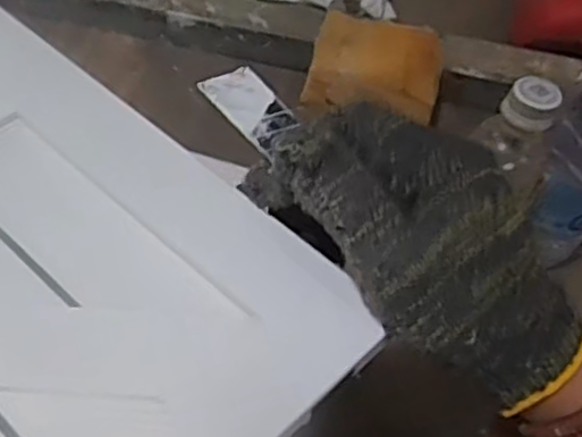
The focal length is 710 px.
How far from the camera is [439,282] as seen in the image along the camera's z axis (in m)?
0.246

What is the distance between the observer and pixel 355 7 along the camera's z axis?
796 millimetres

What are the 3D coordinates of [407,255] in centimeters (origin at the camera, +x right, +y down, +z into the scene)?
(3.8, 1.3, 24.7)

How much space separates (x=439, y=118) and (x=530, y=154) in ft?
0.739

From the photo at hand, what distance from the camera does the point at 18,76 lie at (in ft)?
1.096

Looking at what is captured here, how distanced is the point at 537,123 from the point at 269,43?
1.018 ft

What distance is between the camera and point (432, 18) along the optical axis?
2.684 feet

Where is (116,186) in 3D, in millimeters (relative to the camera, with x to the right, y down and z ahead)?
(-77, -14, 303)

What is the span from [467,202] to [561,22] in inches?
22.76

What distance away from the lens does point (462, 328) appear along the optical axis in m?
0.248

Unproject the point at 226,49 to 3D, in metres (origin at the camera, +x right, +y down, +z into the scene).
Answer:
(-0.068, -0.165, 0.724)

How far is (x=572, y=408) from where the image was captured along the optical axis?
264 millimetres

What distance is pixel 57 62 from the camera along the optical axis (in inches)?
13.42

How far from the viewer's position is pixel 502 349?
0.249 metres

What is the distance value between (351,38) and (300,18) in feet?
0.310

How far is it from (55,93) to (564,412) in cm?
25.3

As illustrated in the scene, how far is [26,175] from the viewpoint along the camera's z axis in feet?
0.987

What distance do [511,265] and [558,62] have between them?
1.723 ft
